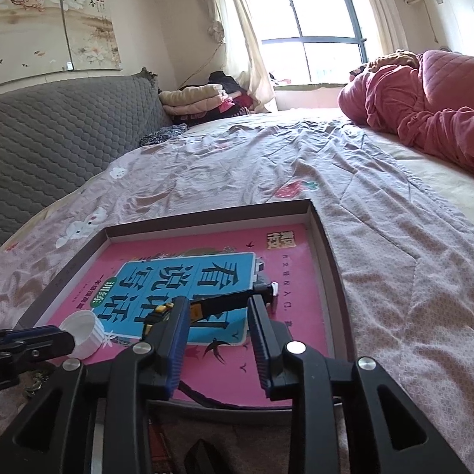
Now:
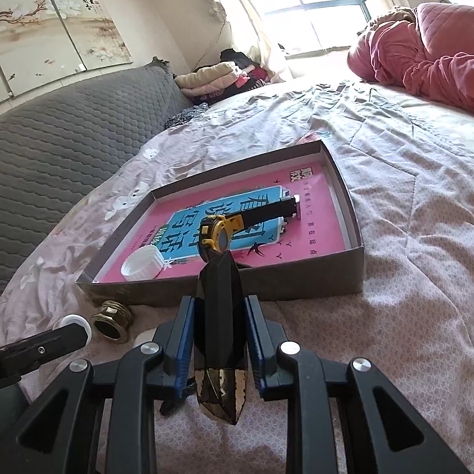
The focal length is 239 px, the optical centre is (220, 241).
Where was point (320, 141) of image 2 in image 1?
[308, 200]
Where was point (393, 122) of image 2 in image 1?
[388, 178]
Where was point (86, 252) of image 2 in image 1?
[30, 286]
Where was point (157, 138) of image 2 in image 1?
[128, 155]
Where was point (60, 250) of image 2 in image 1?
[7, 273]
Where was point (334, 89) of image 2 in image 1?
[322, 129]
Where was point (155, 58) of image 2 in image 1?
[144, 69]
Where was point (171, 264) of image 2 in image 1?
[112, 341]
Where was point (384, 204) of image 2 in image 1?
[379, 299]
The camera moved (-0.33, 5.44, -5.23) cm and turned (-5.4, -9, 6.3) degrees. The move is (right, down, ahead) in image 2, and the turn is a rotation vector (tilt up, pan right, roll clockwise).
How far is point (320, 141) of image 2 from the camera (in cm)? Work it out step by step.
Same point in image 1: (308, 200)
Lens distortion: too large to triangulate
Depth ≈ 28.8 cm
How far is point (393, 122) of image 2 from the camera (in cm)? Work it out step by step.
Same point in image 1: (388, 178)
Lens distortion: too large to triangulate
Depth ≈ 32.5 cm
